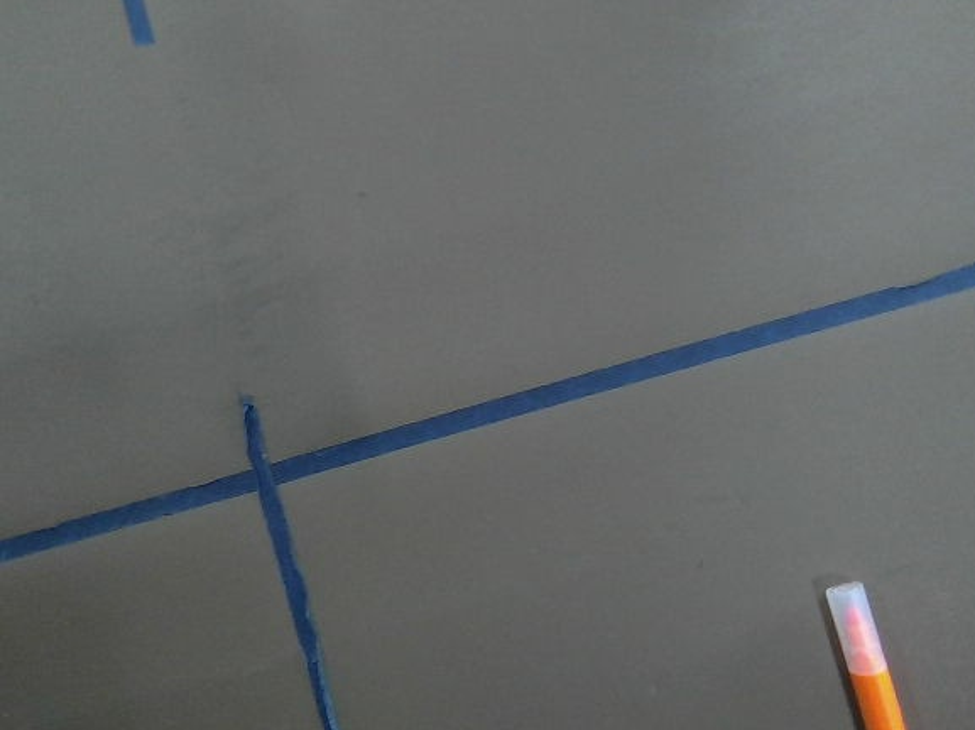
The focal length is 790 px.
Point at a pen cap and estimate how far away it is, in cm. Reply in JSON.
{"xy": [847, 599], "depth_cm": 33.7}
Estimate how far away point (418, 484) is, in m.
0.35
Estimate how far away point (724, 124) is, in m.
0.35
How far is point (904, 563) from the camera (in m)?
0.34
